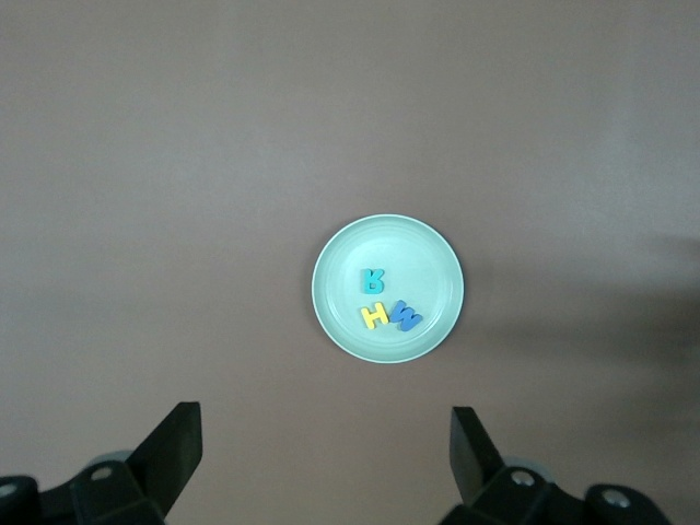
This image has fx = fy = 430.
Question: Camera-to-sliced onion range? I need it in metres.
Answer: no sliced onion in view

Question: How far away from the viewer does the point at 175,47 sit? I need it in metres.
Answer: 0.570 metres

